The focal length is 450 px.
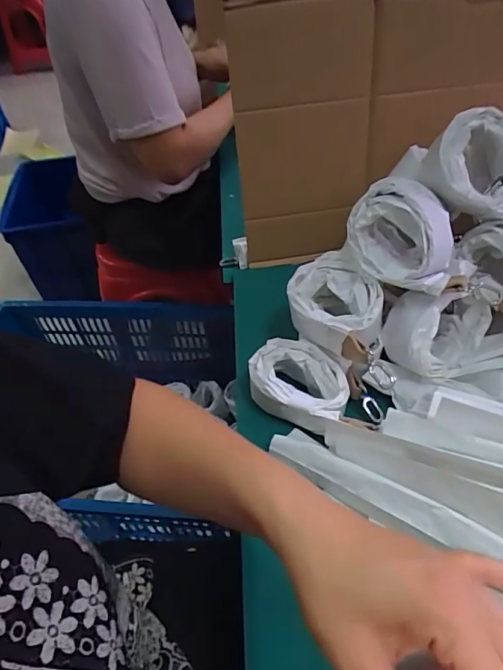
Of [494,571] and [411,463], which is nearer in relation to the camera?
[494,571]

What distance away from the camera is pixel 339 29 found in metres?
0.641

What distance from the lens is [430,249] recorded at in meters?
0.421

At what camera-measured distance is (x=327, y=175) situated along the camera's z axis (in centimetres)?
79.5

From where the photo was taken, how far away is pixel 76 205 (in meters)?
1.378

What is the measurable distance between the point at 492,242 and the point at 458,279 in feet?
0.286

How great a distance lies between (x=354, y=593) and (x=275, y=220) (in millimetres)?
510

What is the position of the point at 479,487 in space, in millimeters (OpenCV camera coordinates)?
(183, 122, 360)

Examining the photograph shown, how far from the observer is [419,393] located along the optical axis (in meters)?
0.467

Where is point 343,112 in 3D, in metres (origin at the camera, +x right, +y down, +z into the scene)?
(0.121, -0.293, 0.592)

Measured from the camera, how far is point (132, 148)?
2.633 ft

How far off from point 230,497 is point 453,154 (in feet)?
1.363

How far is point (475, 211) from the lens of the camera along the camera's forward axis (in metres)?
0.478

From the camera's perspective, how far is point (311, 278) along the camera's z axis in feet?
1.627

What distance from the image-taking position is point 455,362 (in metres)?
0.473

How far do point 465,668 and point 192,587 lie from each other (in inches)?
16.06

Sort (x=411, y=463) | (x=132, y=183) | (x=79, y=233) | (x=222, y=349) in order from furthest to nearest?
(x=79, y=233), (x=222, y=349), (x=132, y=183), (x=411, y=463)

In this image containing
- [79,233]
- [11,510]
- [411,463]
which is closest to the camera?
[11,510]

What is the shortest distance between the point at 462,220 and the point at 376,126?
0.672ft

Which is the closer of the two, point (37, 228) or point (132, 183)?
point (132, 183)

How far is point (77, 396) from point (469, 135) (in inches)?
17.55

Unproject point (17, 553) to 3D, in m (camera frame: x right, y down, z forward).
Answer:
(-0.108, 0.100, 0.207)
